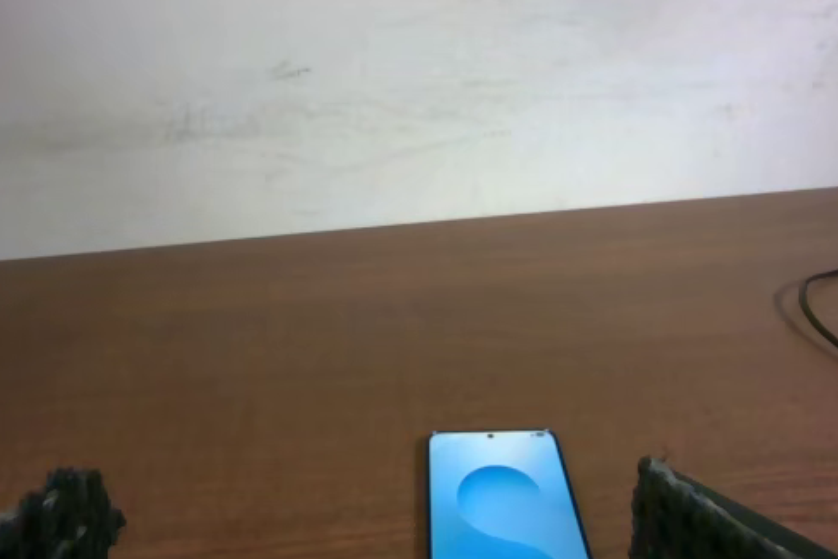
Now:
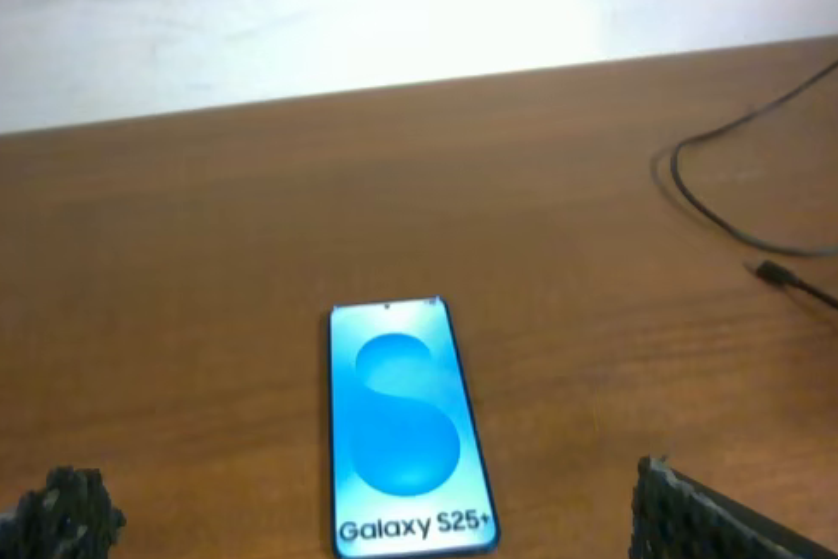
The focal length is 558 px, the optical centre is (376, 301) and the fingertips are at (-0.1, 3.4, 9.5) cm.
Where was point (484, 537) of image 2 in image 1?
out of view
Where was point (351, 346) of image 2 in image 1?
[452, 476]
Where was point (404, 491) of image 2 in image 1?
out of view
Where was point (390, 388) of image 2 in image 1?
[496, 529]
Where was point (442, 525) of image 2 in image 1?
out of view
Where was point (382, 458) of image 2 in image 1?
out of view
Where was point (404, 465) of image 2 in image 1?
out of view
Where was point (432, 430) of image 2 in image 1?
out of view
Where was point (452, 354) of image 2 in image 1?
[565, 495]
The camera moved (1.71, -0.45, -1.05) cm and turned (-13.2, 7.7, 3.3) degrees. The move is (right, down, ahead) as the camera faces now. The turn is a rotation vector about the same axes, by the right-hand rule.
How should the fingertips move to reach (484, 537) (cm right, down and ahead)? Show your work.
In image 1: out of view, so can't triangulate
Depth ≈ 24.6 cm
Right of the camera = (x - centre x) · depth / focal length = (484 - 376) · 24.6 / 558 = 4.8 cm
Down from the camera = (y - centre y) · depth / focal length = (537 - 301) · 24.6 / 558 = 10.4 cm
From the fingertips = (right, down, depth) - fingertips = (4.8, 10.4, 24.6) - (-0.1, 3.4, 9.5) = (4.9, 7.0, 15.1) cm
Between the fingers? no
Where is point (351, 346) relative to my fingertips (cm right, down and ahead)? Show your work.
In image 1: (452, 476)
Lens distortion: small
Without the rotation = (452, 476) rotated by (13.2, -7.7, -3.3) degrees = (380, 339)
Shift in x = 380 - 351 = 29 px
Pixels from centre = 380 - 376 = 4 px
Depth = (focal length · move right - pixels from centre · move ahead) / shift = (558 · 1.71 - 4 · (-1.05)) / 29 = (954.18 - (-4.2)) / 29 = 958.38 / 29 = 33.0 cm
Right of the camera = (x - centre x) · depth / focal length = (351 - 376) · 33.0 / 558 = -1.5 cm
Down from the camera = (y - centre y) · depth / focal length = (346 - 301) · 33.0 / 558 = 2.7 cm
From the fingertips = (right, down, depth) - fingertips = (-1.5, 2.7, 33.0) - (-0.1, 3.4, 9.5) = (-1.4, -0.7, 23.5) cm
Between the fingers? no
